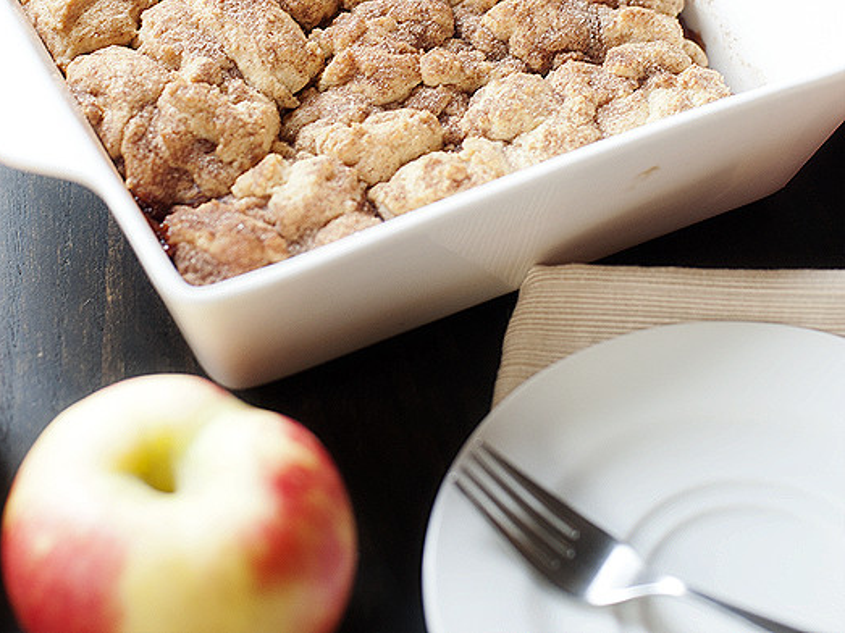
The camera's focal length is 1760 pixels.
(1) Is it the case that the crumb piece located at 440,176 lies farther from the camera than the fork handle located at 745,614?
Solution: yep
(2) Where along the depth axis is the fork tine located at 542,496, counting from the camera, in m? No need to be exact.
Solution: Its depth is about 0.44m.
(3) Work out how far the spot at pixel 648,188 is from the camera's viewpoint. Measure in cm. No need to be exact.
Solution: I'd estimate 48cm.
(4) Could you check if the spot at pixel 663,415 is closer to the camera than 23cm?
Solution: nope
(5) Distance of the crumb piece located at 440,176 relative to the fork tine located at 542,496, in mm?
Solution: They're about 98mm apart.
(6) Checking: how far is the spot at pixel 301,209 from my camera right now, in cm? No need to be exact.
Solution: It's about 49cm away.
